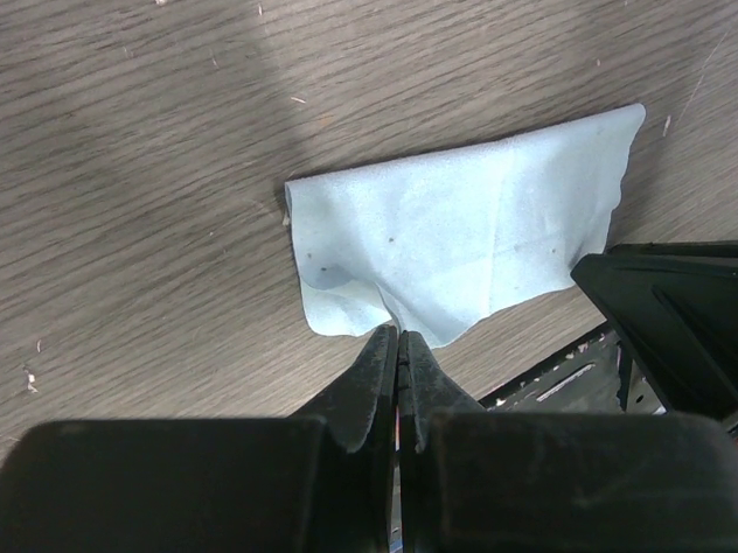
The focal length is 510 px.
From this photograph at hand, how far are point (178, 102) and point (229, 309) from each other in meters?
0.060

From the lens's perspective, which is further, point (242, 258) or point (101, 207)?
point (242, 258)

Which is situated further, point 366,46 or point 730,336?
point 730,336

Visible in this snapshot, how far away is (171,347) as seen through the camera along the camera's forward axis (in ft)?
0.490

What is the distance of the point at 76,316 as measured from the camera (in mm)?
133

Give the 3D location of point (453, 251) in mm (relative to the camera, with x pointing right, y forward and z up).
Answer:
(30, 176, 9)

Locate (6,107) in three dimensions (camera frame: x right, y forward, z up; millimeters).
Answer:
(-73, 106, 34)

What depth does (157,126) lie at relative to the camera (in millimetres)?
119

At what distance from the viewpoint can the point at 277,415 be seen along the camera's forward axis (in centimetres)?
18.6

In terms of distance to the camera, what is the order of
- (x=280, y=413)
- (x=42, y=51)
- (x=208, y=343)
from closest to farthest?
(x=42, y=51) → (x=208, y=343) → (x=280, y=413)

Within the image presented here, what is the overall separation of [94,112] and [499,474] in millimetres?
116

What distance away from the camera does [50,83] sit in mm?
107

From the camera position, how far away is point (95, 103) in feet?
0.367

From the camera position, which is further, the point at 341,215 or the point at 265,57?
the point at 341,215

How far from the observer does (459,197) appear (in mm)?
165

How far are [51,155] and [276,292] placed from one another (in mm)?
66

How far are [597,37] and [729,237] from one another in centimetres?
17.0

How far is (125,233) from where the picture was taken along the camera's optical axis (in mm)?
128

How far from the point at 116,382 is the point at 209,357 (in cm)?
2.6

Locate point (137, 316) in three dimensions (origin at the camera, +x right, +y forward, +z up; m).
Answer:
(-0.062, 0.140, -0.011)

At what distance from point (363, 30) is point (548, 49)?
63 mm

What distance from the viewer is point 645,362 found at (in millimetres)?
183

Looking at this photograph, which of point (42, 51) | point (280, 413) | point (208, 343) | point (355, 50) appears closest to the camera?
point (42, 51)
